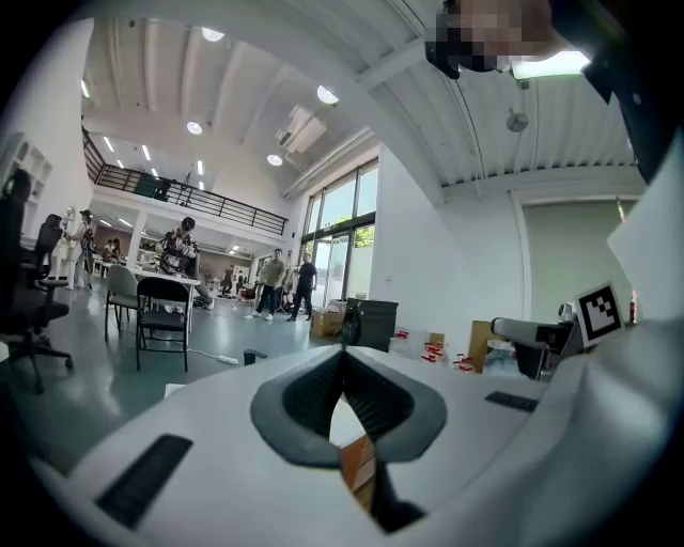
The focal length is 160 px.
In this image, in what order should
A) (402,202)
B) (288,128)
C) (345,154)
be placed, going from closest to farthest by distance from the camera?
(402,202) < (288,128) < (345,154)

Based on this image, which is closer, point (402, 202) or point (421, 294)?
point (421, 294)

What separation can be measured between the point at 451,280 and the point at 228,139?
25.148ft

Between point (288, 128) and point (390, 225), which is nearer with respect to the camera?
point (390, 225)

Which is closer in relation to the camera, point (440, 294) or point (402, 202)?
point (440, 294)

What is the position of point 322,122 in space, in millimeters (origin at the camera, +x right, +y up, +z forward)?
(-499, 3930, 3351)

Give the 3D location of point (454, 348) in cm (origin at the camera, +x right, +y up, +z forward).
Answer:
(144.7, -99.9, 168.8)

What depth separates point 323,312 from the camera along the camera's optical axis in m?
2.79

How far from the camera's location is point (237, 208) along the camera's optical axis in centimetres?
497.4

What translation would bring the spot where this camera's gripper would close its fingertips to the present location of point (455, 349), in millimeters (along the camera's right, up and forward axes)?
(1448, -956, 1565)

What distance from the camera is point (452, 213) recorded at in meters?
2.00

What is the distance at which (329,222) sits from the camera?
15.631 ft

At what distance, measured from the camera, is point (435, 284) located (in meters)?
2.06

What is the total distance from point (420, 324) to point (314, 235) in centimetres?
401.4

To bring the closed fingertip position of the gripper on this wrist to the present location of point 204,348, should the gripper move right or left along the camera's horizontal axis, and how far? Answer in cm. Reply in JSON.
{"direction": "left", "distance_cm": 154.5}

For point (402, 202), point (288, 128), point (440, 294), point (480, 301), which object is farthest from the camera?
point (288, 128)

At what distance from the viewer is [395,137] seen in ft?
3.86

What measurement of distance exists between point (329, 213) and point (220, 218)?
12.054ft

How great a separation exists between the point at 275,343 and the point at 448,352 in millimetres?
2378

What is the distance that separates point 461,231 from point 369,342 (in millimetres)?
1918

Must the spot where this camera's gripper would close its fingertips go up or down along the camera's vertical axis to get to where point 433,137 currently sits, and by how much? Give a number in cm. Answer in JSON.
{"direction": "up", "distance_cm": 149.5}

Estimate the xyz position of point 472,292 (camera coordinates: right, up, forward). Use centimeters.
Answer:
(164.9, -27.0, 168.3)

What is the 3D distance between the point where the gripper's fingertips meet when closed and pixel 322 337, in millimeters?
2886

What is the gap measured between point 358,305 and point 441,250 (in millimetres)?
1425

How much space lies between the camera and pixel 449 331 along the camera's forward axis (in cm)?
179.4

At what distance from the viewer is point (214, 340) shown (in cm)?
168.8

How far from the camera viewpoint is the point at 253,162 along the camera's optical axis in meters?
5.00
